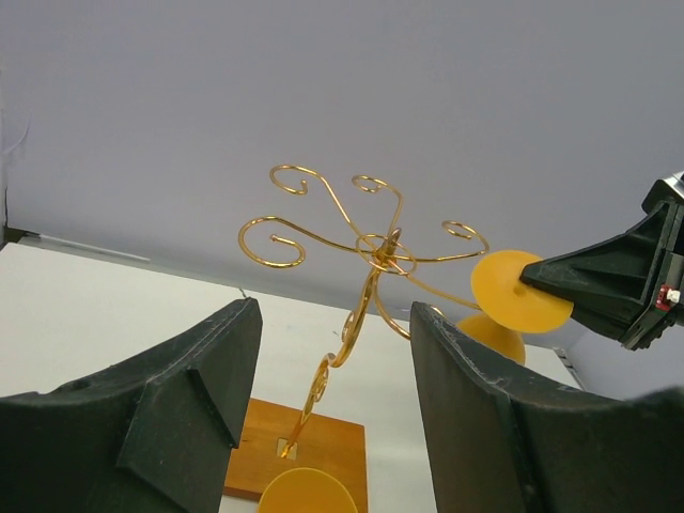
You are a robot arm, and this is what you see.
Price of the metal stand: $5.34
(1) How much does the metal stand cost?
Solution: The metal stand costs $5.34.
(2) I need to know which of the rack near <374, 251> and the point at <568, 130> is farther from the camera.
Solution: the point at <568, 130>
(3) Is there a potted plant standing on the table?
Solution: No, there isn't.
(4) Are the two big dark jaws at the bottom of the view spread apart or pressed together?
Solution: Spread apart
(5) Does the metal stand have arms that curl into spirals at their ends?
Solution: Yes, its arms curl into spirals at the ends.
